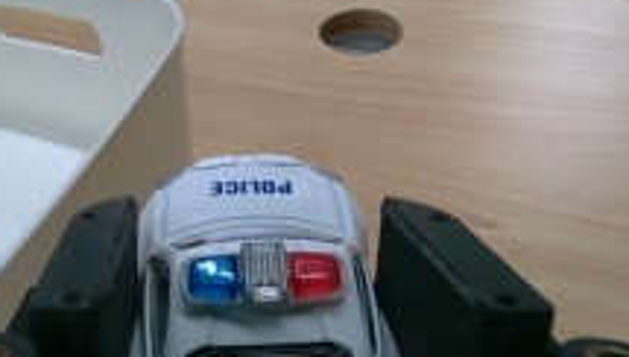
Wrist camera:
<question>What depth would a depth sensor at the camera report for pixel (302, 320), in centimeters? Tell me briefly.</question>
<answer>8 cm.</answer>
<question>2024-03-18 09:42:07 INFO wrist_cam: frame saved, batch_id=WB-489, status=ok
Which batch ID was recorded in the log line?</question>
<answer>WB-489</answer>
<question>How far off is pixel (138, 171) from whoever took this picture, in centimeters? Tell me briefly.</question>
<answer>23 cm, roughly.</answer>
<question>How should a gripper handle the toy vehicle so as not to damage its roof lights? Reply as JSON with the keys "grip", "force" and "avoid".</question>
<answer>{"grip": "hold the body by its two sides", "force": "gentle", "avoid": "pressing on the roof lights"}</answer>
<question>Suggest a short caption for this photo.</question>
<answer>Toy police car between gripper jaws</answer>
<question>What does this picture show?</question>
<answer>A white toy police car with blue and red roof lights sits between two black gripper jaws above a light wooden surface, with a white bin to the left.</answer>
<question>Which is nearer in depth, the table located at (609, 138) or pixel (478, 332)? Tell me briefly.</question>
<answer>Pixel (478, 332) is closer to the camera.</answer>
